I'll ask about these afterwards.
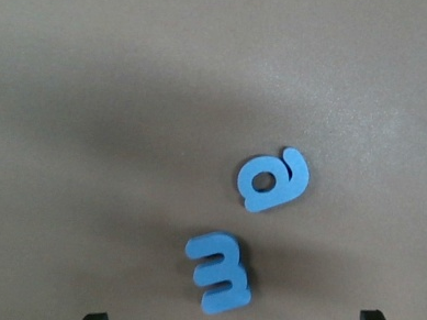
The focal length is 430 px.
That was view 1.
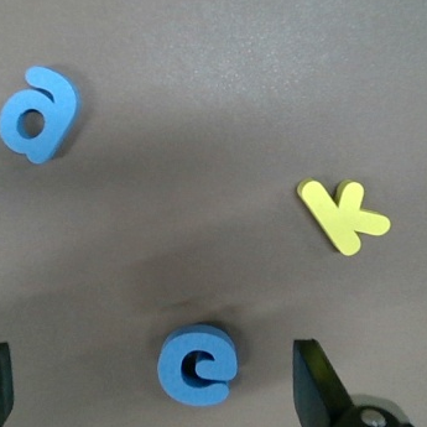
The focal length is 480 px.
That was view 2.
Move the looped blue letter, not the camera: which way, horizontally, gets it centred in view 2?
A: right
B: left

A

